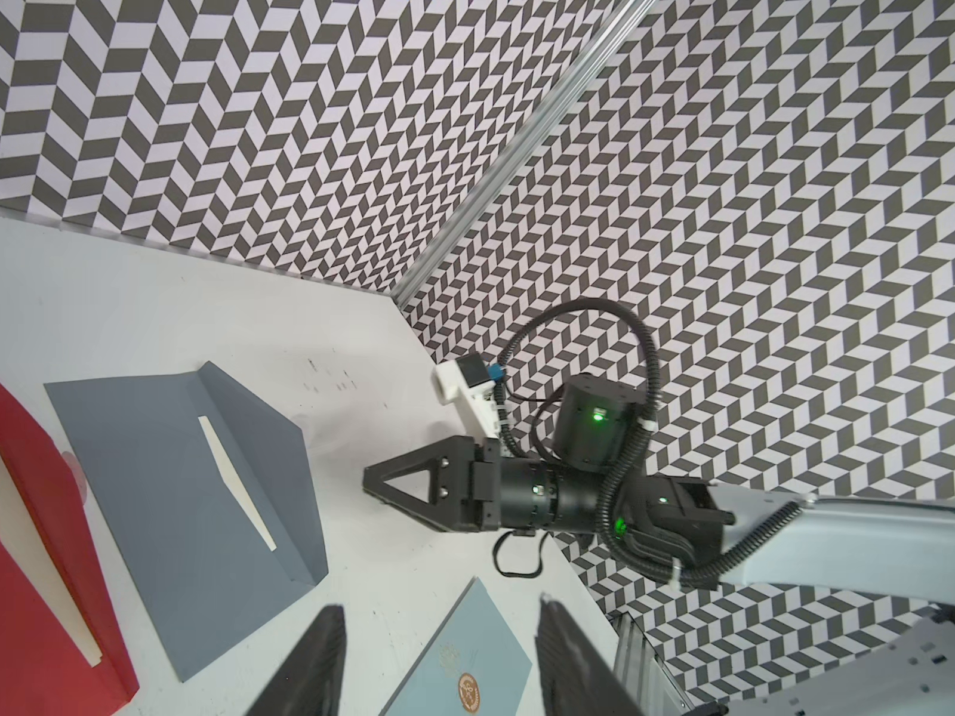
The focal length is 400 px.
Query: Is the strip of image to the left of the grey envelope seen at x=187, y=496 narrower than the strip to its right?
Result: Yes
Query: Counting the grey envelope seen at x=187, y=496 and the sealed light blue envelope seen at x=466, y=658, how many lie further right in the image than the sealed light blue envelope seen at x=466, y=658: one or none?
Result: None
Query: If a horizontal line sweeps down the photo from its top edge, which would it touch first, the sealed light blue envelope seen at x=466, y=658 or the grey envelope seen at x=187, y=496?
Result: The grey envelope
